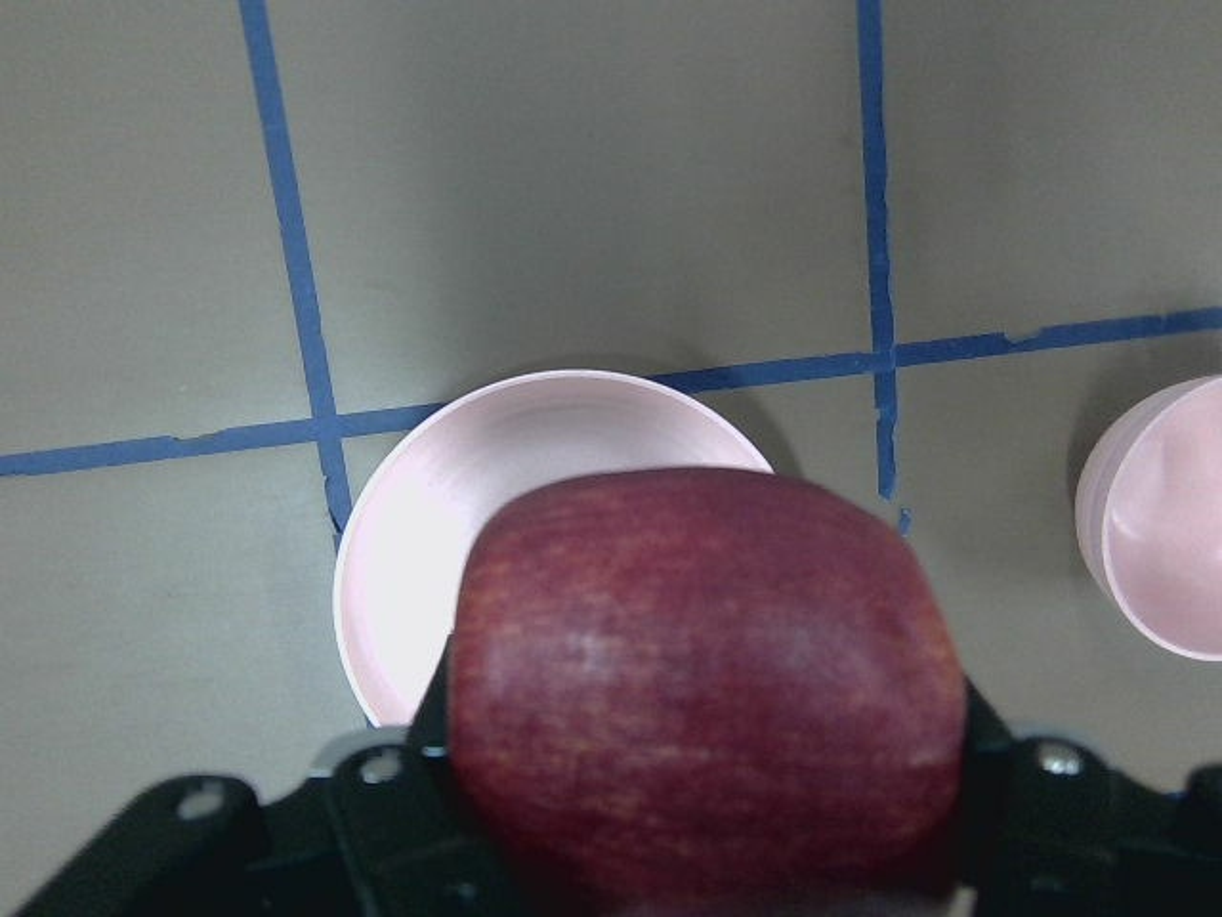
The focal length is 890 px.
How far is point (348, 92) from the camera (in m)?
0.352
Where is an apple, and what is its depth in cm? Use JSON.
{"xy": [707, 677], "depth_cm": 10.7}
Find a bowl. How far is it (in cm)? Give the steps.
Pixel: (1148, 507)
Opposite edges: (1148, 398), (1148, 637)
Span in the image = 637 - 398 = 239 px
Physical span ≈ 10.0 cm
Distance = focal length · physical span / span in the image = 890 · 10.0 / 239 = 37.2 cm
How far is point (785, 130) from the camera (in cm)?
36.7
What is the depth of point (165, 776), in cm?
40.3
